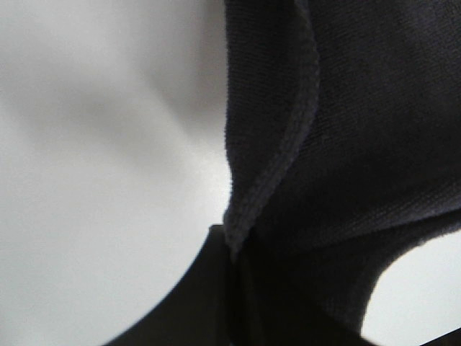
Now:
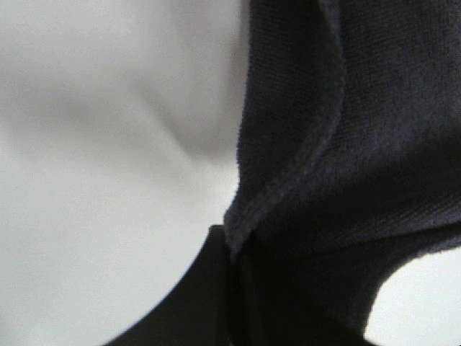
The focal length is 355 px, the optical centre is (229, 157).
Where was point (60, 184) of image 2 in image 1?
[74, 180]
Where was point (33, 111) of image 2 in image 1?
[53, 113]
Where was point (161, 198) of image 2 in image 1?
[163, 192]
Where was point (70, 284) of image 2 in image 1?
[77, 275]
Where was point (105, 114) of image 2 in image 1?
[116, 116]
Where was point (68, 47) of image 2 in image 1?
[86, 58]
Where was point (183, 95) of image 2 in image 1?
[184, 100]
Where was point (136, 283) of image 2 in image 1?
[138, 274]
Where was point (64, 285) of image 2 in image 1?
[72, 276]
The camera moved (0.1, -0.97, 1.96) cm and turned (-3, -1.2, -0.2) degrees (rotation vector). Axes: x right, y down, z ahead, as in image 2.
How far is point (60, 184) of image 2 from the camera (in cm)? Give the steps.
Same point in image 1: (74, 180)
Lens distortion: small
Corrected for the turn = (74, 180) rotated by (3, 1.2, 0.2) degrees = (83, 161)
Shift in x = 83 − 60 = 23 px
Pixels from centre = 83 − 229 = -146 px
Depth = (focal length × move right − pixels from centre × move ahead) / shift = (355 × 0.1 − (-146) × 1.96) / 23 = (35.5 − (-286.16)) / 23 = 321.66 / 23 = 14.0 cm
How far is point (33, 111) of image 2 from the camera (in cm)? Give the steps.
Same point in image 1: (53, 113)
Lens distortion: small
Corrected for the turn = (53, 113) rotated by (3, 1.2, 0.2) degrees = (61, 94)
Shift in x = 61 − 33 = 28 px
Pixels from centre = 61 − 229 = -168 px
Depth = (focal length × move right − pixels from centre × move ahead) / shift = (355 × 0.1 − (-168) × 1.96) / 28 = (35.5 − (-329.28)) / 28 = 364.78 / 28 = 13.0 cm
